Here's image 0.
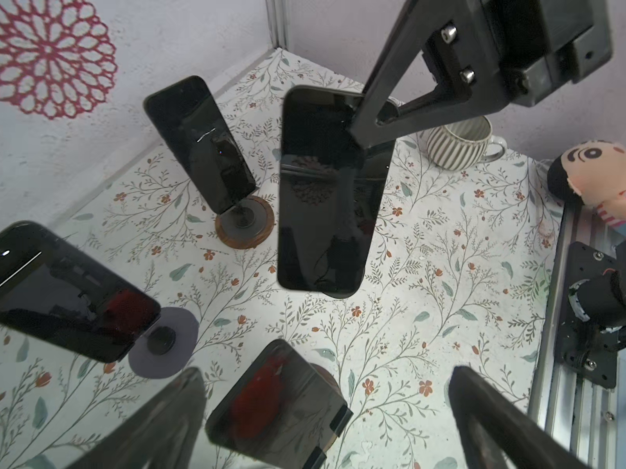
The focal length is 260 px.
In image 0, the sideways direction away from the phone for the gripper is right.
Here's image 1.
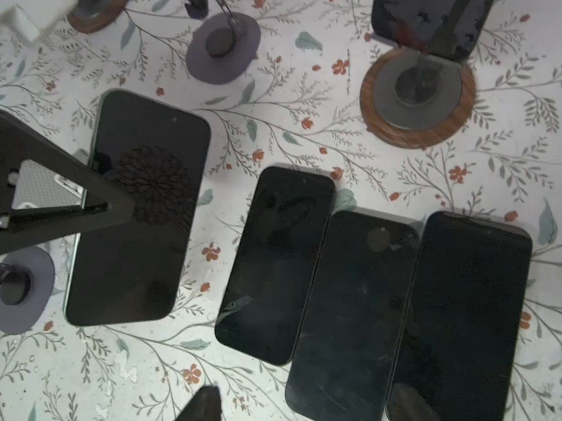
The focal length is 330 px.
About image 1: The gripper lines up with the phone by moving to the right.
